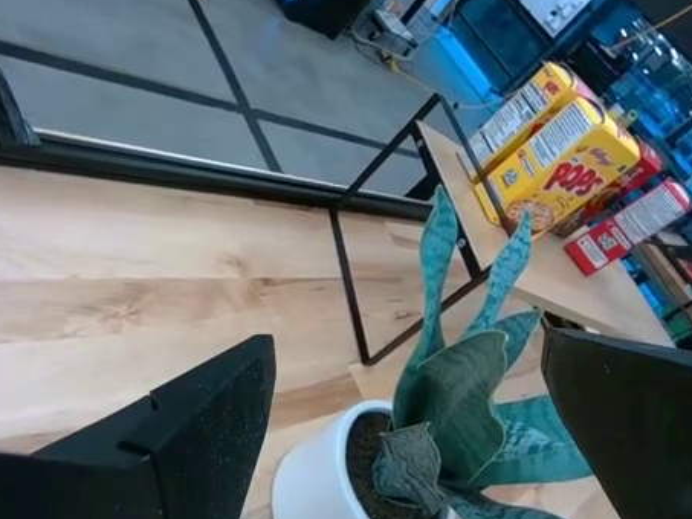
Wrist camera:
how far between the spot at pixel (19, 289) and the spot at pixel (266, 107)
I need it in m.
1.756

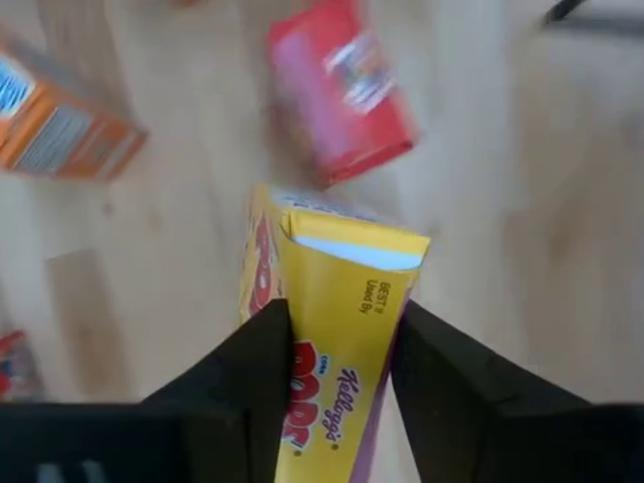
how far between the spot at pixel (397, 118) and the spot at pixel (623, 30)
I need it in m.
0.230

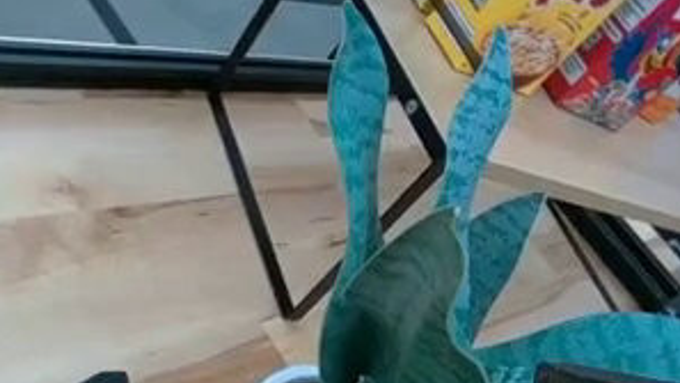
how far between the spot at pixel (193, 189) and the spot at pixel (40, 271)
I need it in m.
0.128

